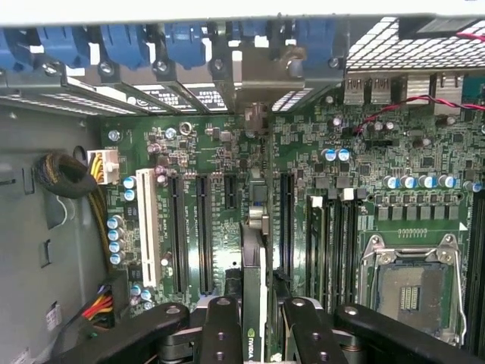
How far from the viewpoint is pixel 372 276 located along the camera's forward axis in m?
0.227

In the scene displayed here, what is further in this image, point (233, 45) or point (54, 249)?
point (54, 249)

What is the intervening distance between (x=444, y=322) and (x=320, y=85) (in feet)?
0.737

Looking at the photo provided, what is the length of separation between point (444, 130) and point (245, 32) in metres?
0.185

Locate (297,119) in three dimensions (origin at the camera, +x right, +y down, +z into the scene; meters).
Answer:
(0.040, -0.048, 0.215)

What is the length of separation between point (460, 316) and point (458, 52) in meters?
0.199

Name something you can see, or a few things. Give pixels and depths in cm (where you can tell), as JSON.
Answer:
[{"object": "empty processor socket", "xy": [413, 285], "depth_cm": 22.8}, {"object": "gpu", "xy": [255, 280]}]

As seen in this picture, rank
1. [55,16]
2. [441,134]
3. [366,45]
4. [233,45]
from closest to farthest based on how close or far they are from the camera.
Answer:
[55,16], [233,45], [366,45], [441,134]

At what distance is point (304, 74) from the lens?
0.351 ft

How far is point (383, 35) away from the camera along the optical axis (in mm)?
121

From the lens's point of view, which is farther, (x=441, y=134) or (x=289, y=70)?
(x=441, y=134)

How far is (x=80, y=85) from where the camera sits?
119 mm

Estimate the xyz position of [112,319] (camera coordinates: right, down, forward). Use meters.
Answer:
(-0.092, 0.096, 0.211)

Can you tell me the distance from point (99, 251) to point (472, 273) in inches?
11.25

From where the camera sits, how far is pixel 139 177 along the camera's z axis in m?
0.211

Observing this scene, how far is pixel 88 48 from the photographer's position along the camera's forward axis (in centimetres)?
10.2

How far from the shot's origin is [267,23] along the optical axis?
0.317 ft

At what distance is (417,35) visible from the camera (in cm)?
8.6
